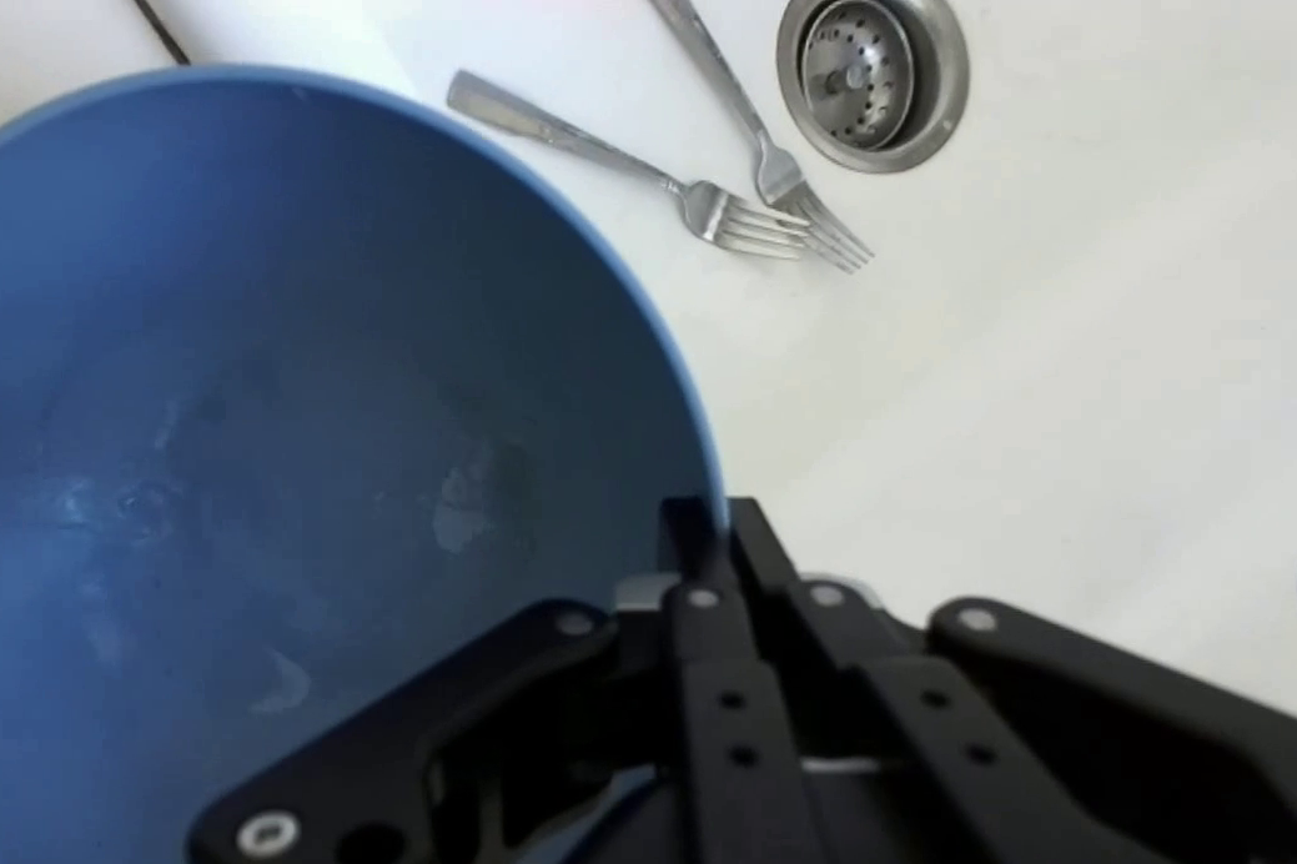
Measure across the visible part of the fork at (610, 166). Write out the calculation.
Actual span ≈ 19.1 cm
Opposite edges: (448, 95), (803, 251)
Apparent span = sqrt((803 - 448)^2 + (251 - 95)^2) = 388 px
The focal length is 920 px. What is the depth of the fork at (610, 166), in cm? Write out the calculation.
Distance from the camera = focal length * actual span / apparent span = 920 * 19.1 / 388 = 45.3 cm
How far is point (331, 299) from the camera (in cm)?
19.3
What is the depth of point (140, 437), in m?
0.198
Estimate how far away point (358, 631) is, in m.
0.210
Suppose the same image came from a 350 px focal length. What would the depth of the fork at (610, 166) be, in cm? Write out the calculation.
Distance from the camera = focal length * actual span / apparent span = 350 * 19.1 / 388 = 17.2 cm
